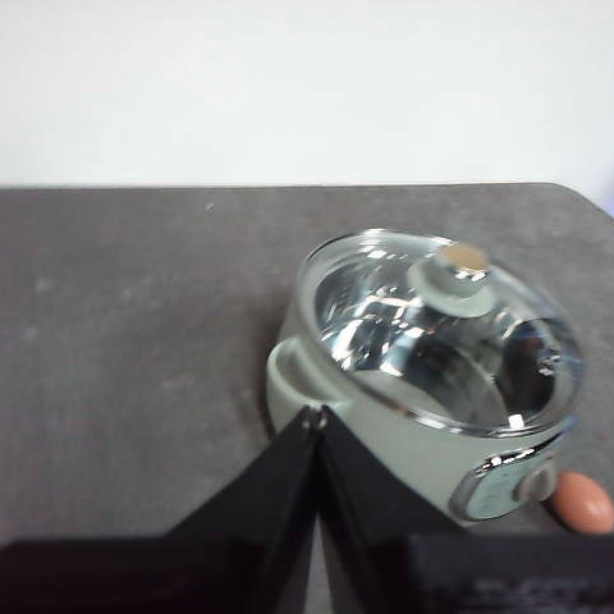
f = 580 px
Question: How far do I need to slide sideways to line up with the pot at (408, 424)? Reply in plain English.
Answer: In the left-right direction, the pot at (408, 424) is displaced from the claw by 6.0cm right.

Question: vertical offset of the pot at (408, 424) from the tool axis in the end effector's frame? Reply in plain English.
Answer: The TCP, moving up or down in the gripper's own frame to center on the pot at (408, 424), needs to go 13.0cm down.

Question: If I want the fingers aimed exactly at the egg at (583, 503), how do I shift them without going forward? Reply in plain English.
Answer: The end effector points straight at the egg at (583, 503) after shifting 22.5cm right and 25.4cm down.

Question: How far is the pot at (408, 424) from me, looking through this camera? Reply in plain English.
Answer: In camera coordinates, the pot at (408, 424) has a depth of 37.4cm.

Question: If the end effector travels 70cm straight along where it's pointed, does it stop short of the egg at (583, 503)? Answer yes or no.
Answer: no

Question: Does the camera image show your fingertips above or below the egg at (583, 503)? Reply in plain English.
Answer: The fingertips appear above the egg at (583, 503) in the camera image.

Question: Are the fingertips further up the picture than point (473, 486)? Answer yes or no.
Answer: Yes.

